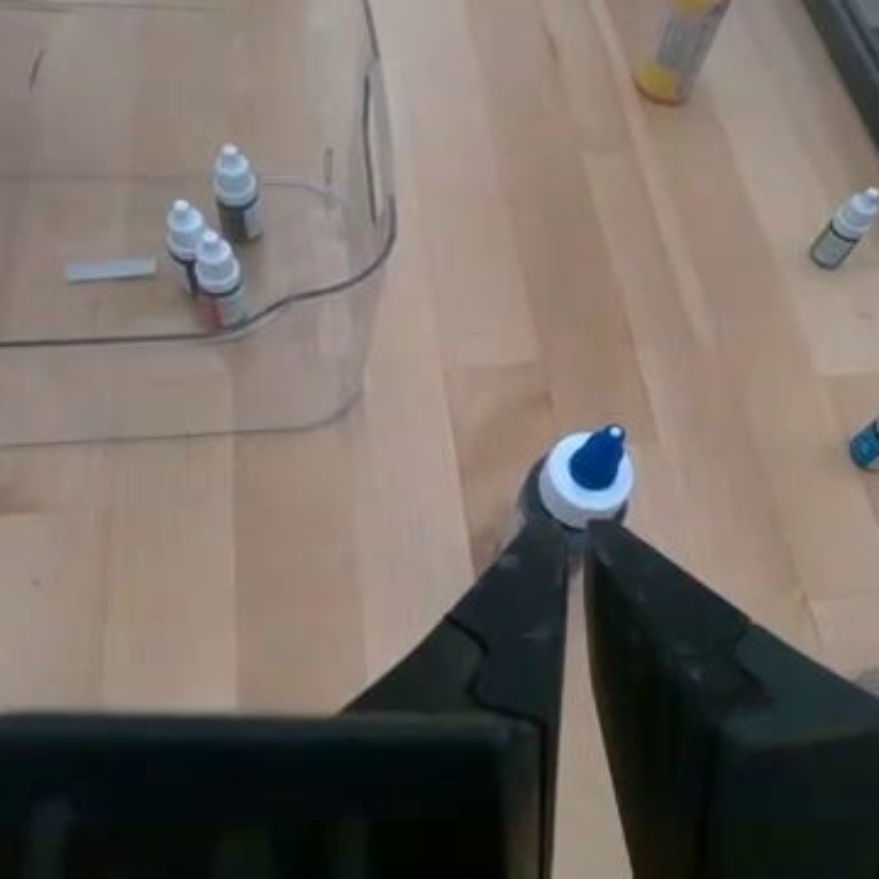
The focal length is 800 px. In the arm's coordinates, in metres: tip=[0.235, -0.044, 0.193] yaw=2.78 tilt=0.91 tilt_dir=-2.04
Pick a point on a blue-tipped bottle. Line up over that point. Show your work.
Blue-tipped bottle: at (587, 477)
Spot straight below the gripper: (449, 779)
Error right in the image ≈ 0.031 m
Error up in the image ≈ 0.074 m
Image right, in the arm's axes = (cos(yaw), sin(yaw)) = (cos(2.78), sin(2.78)) = (-0.935, 0.354)
Image up, in the arm's axes = (-sin(yaw), cos(yaw)) = (-0.354, -0.935)
Move = error right · image right + error up · image up = 0.031 · (-0.935, 0.354) + 0.074 · (-0.354, -0.935) = (-0.055, -0.058) m
Target = tip + move = (0.235, -0.044) + (-0.055, -0.058) = (0.180, -0.102) m
Distance to move = √((-0.055)² + (-0.058)²) = 0.080 m
Lined up already (within 0.02 m)? 0.080 ≥ 0.02, so no
